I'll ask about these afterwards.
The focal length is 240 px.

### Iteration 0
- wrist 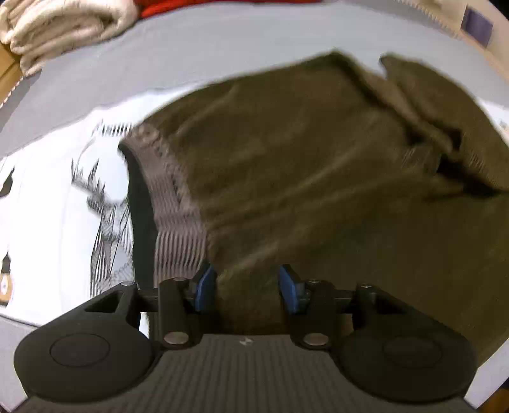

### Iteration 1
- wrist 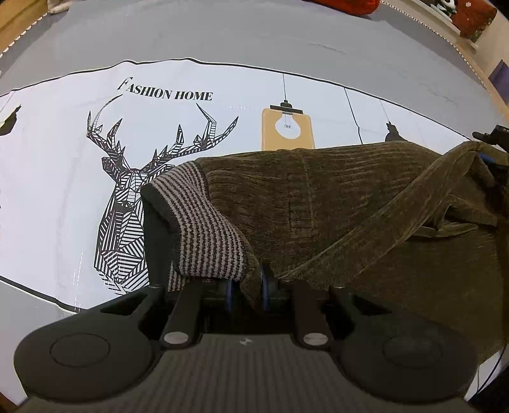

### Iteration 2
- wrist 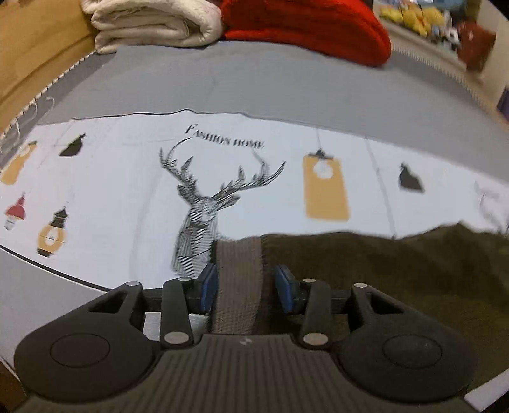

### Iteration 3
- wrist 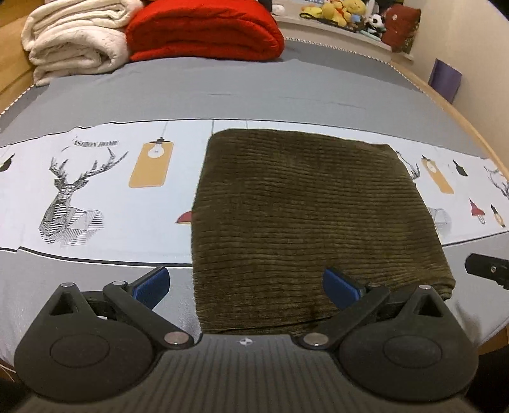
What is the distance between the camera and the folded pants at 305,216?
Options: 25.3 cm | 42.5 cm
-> 25.3 cm
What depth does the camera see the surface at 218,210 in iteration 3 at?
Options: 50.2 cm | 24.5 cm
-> 24.5 cm
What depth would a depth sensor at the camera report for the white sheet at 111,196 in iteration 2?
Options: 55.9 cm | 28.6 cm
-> 28.6 cm
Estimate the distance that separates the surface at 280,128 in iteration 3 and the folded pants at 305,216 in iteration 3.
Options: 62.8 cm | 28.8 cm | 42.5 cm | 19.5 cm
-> 28.8 cm
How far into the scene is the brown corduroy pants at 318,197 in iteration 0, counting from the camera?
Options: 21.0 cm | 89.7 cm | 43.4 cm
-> 21.0 cm
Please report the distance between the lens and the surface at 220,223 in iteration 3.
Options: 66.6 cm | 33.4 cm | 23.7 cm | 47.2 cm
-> 23.7 cm
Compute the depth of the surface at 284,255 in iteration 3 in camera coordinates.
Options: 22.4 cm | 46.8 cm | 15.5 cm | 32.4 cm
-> 22.4 cm
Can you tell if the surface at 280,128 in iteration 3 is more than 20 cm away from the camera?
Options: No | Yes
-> Yes
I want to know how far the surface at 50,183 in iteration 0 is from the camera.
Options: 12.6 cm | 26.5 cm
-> 26.5 cm
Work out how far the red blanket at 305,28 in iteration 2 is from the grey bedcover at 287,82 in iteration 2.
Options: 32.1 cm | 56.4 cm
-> 32.1 cm
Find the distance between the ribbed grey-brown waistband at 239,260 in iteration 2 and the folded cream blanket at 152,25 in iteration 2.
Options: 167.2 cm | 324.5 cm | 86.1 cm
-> 86.1 cm
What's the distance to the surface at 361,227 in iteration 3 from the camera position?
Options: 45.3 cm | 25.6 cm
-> 25.6 cm
